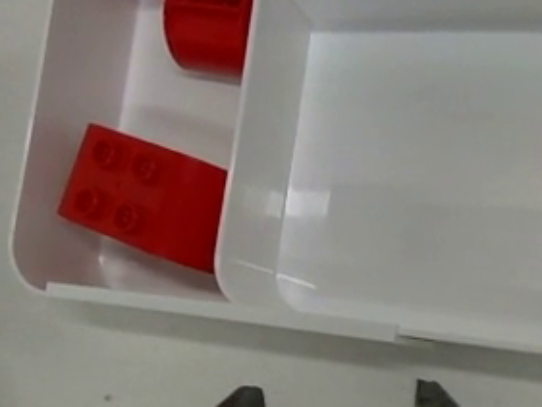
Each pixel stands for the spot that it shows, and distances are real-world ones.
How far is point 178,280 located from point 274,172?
0.055 metres

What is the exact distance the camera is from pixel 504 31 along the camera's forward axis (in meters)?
0.235

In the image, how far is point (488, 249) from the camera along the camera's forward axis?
22.4cm

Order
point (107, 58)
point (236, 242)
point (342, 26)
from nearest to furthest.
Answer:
point (236, 242), point (342, 26), point (107, 58)

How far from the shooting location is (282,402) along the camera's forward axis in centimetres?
24.8

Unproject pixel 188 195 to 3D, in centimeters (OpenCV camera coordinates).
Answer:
(-2.4, -0.2, 23.5)

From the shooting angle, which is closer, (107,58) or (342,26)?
(342,26)

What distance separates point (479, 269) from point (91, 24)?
0.522 feet

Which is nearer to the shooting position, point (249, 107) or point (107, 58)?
point (249, 107)

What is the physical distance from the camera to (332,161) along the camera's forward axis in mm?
253

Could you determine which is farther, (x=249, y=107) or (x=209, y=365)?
(x=209, y=365)

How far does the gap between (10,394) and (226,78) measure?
0.481ft

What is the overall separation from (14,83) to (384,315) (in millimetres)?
187

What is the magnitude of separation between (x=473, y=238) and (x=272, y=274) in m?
0.067

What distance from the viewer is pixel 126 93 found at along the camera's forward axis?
300 mm

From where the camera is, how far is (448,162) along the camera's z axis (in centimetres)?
23.5

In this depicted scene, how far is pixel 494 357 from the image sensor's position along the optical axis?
0.220 metres

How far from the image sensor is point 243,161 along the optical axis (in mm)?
231

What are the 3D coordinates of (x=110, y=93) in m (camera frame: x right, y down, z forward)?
(-0.057, -0.039, 0.293)

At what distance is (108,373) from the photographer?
11.11 inches

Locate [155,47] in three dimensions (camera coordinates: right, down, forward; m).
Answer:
(-0.042, -0.057, 0.298)

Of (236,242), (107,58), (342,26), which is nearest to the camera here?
(236,242)

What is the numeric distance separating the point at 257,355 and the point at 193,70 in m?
0.104
